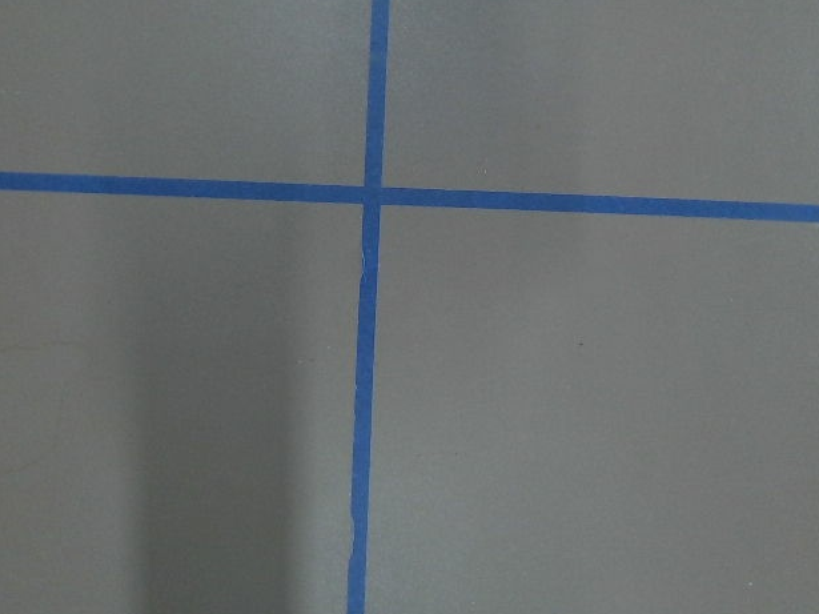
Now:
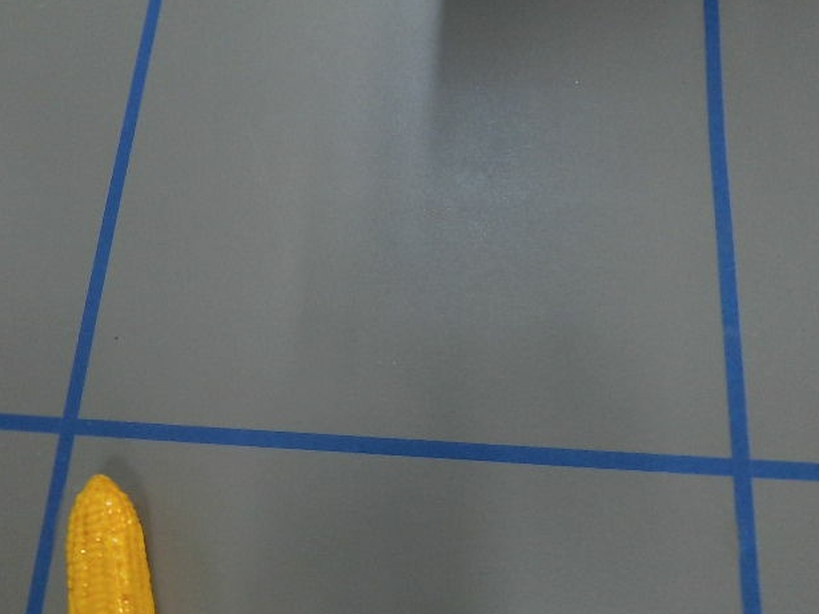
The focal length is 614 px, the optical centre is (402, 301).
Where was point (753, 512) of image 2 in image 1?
[378, 236]
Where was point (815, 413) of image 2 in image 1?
[449, 142]
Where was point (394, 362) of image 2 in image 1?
[20, 90]
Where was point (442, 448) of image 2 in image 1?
[72, 179]
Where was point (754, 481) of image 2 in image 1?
[382, 207]
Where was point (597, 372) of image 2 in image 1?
[236, 100]
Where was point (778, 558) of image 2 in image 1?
[397, 278]
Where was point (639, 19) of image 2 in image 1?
out of view
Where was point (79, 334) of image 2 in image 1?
out of view
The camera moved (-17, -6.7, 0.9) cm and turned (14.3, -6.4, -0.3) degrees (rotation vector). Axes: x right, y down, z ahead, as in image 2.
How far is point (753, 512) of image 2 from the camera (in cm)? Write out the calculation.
Match in image 1: (378, 236)
Lens distortion: small
With the camera's turn undone = (378, 236) rotated by (-14.3, 6.4, 0.3) degrees = (447, 390)
Shift in x = 447 − 753 = -306 px
Pixels from centre = 447 − 402 = 45 px
Depth = (focal length × move right − pixels from centre × move ahead) / shift = (614 × (-17) − 45 × 0.9) / (-306) = (-10438 − 40.5) / (-306) = -10478.5 / (-306) = 34.2 cm
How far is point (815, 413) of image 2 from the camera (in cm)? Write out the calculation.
Match in image 1: (449, 142)
Lens distortion: small
With the camera's turn undone = (449, 142) rotated by (-14.3, 6.4, 0.3) degrees = (517, 298)
Shift in x = 517 − 815 = -298 px
Pixels from centre = 517 − 402 = 115 px
Depth = (focal length × move right − pixels from centre × move ahead) / shift = (614 × (-17) − 115 × 0.9) / (-298) = (-10438 − 103.5) / (-298) = -10541.5 / (-298) = 35.4 cm
